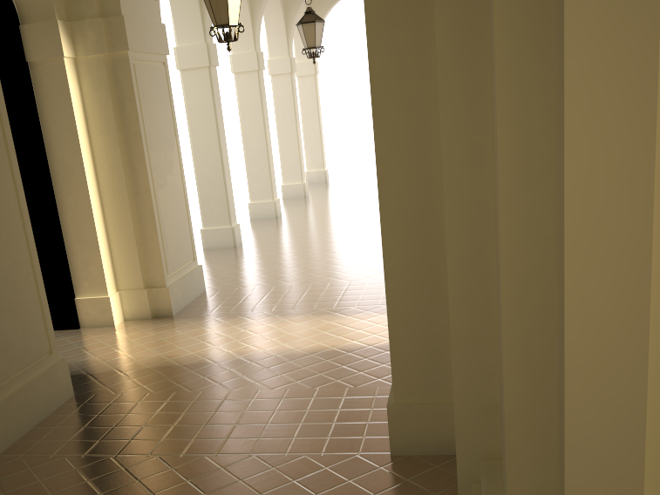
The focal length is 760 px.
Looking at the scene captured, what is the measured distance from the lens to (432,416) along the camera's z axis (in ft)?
18.8

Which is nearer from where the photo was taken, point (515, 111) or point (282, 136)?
point (515, 111)

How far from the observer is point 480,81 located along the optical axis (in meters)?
4.31

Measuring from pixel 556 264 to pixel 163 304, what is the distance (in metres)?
8.00

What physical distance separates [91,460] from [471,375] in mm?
3465

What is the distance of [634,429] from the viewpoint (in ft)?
11.2

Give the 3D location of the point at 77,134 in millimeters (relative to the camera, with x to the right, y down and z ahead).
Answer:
(-3305, -1462, 10149)

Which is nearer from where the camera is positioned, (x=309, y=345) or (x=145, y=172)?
(x=309, y=345)

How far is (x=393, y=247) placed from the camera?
5.58 m

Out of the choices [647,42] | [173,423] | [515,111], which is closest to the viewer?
[647,42]

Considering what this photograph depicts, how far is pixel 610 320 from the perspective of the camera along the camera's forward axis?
3.34m

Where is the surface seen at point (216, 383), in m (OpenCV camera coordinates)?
(-1.19, 1.42, 7.85)

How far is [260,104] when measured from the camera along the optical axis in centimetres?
1922

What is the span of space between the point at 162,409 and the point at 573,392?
4.81 meters

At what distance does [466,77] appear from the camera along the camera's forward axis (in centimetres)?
432

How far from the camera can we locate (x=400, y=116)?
540 centimetres

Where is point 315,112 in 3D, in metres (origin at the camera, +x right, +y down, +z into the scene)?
(-0.52, -4.51, 26.74)

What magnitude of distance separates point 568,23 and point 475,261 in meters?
1.65

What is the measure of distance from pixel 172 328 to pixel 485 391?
20.7 feet

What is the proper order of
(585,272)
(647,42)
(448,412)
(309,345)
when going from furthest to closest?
(309,345)
(448,412)
(585,272)
(647,42)

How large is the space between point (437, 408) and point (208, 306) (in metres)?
6.08

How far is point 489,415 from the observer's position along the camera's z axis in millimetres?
4668

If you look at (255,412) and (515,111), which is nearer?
(515,111)
